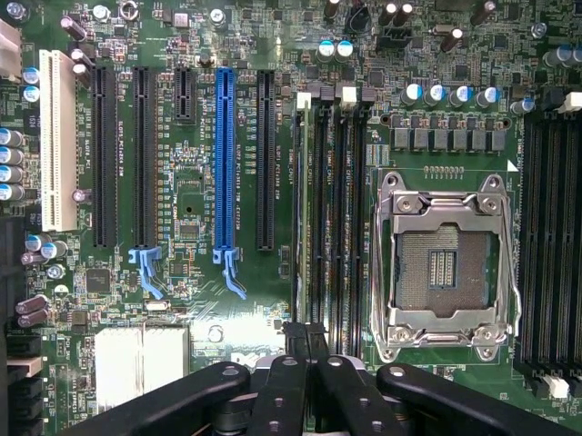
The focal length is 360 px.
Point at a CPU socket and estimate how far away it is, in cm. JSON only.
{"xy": [443, 276], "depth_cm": 19.3}
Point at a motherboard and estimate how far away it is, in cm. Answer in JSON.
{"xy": [229, 170], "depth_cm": 18.3}
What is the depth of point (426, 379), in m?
0.097
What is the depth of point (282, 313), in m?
0.193
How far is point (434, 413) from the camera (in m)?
0.090
